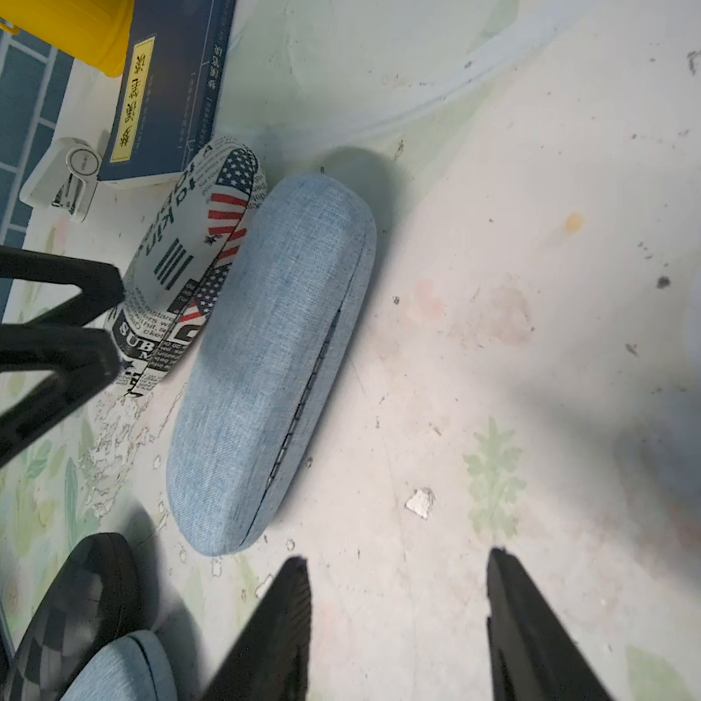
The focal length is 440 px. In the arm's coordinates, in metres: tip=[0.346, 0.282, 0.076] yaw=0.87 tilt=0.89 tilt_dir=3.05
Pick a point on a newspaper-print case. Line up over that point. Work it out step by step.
Newspaper-print case: pixel (191, 267)
Going straight down, the gripper lands at: (512, 523)
Error right in the image ≈ -0.137 m
Error up in the image ≈ 0.098 m
Image right, in the arm's axes = (cos(yaw), sin(yaw)) = (cos(0.87), sin(0.87)) = (0.645, 0.764)
Image up, in the arm's axes = (-sin(yaw), cos(yaw)) = (-0.764, 0.645)
Move = error right × image right + error up × image up = -0.137 × (0.645, 0.764) + 0.098 × (-0.764, 0.645) = (-0.163, -0.041) m
New position = tip + move = (0.346, 0.282) + (-0.163, -0.041) = (0.183, 0.241) m
Length of the move = √((-0.163)² + (-0.041)²) = 0.168 m
Already lined up (within 0.02 m)? 0.168 ≥ 0.02, so no
